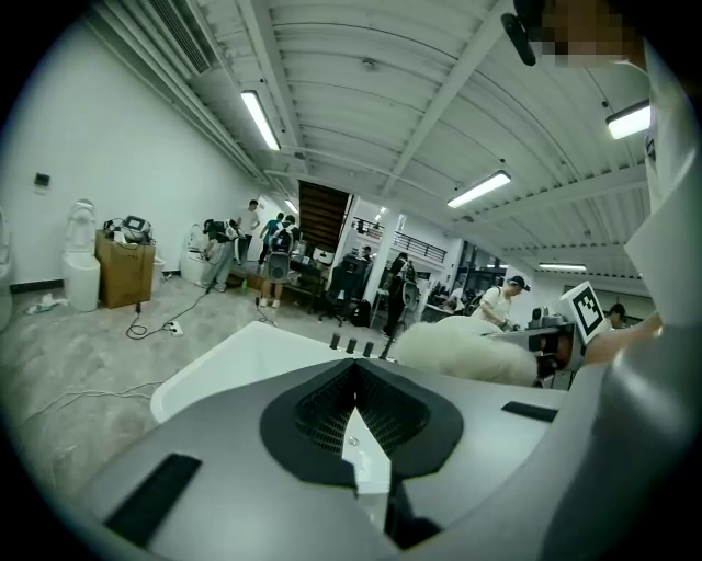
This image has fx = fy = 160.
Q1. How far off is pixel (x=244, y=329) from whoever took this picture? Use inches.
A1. Maybe 29.4in.

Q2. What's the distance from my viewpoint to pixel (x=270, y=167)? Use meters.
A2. Looks like 3.080m.

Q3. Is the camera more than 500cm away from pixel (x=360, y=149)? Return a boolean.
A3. False

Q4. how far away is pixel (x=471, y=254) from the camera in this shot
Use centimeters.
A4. Depth: 451.1cm.

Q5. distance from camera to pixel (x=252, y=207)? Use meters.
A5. Pixel (x=252, y=207) sits about 3.565m away.

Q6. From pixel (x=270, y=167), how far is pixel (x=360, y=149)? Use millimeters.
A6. About 2211mm.

